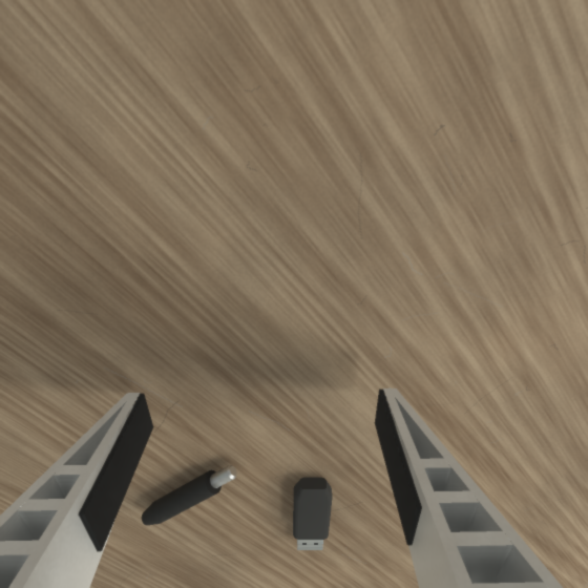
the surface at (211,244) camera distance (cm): 10.2
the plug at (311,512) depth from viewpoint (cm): 15.1
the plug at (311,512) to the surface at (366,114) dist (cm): 15.1
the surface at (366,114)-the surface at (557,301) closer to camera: surface at (366,114)
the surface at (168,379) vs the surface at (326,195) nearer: surface at (326,195)
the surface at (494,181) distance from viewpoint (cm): 9.5
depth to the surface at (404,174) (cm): 9.4
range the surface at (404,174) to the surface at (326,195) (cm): 2.1
